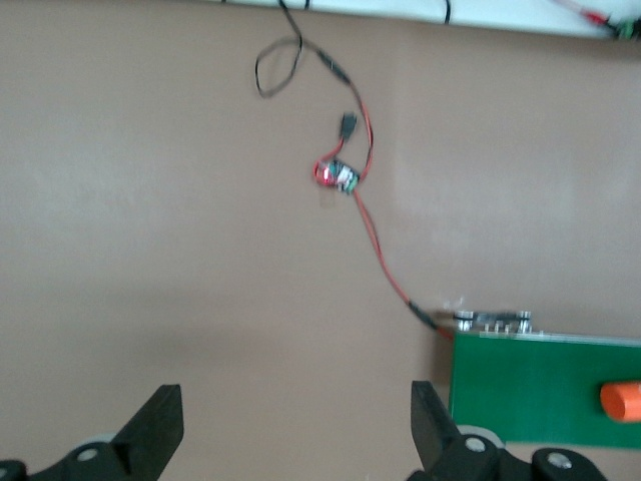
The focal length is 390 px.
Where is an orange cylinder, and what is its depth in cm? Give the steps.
Pixel: (619, 396)
Edges: (620, 383), (620, 421)
Span in pixels = 421 - 383 = 38 px
Real span: about 4.7 cm
Distance from the camera = focal length * real span / span in pixels = 390 * 4.7 / 38 = 48.2 cm
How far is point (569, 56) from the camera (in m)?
0.597
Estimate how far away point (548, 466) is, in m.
0.094
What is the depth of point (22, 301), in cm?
58.3
